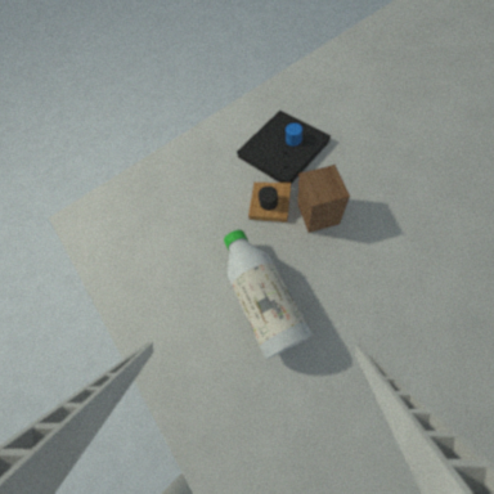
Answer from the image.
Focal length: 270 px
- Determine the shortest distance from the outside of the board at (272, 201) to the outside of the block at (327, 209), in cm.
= 1.2
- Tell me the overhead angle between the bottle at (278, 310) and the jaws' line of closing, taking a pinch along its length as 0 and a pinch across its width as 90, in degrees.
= 63
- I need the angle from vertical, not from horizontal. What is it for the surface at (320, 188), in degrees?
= 90
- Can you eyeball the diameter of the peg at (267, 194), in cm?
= 2.8
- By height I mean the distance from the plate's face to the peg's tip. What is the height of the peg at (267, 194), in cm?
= 2.1
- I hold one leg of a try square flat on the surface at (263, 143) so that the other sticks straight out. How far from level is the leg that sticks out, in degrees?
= 90
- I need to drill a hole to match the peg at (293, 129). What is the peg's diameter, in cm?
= 2.5
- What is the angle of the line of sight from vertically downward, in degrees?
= 25
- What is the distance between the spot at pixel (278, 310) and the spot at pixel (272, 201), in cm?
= 15.4
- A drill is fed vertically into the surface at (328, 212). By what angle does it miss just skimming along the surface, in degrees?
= 0
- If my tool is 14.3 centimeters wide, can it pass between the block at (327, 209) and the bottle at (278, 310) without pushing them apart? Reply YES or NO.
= NO.
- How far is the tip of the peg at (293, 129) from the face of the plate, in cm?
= 2.2
